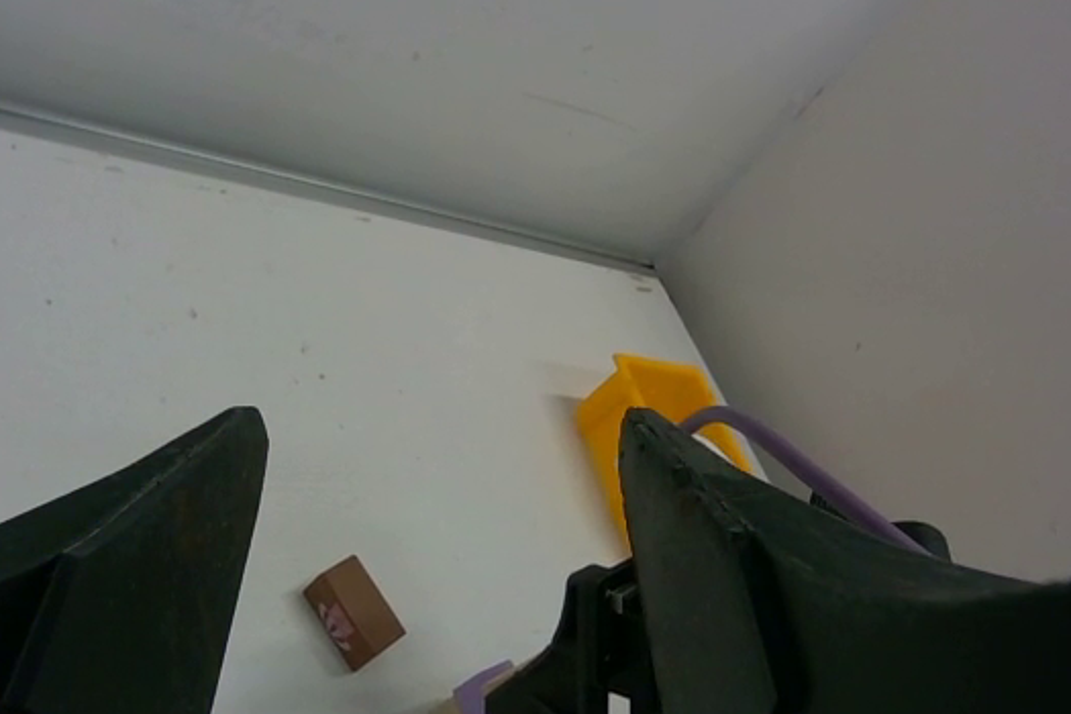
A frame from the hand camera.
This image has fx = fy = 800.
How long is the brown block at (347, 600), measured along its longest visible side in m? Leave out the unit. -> 0.056
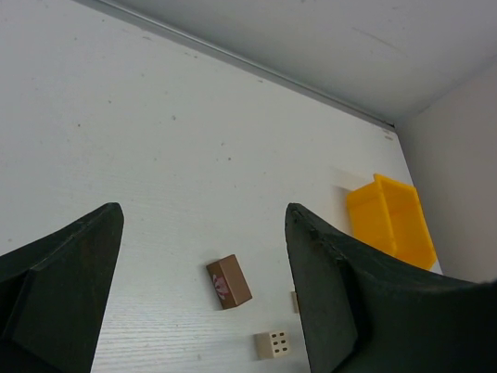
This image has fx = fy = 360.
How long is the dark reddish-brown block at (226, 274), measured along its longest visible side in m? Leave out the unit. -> 0.055
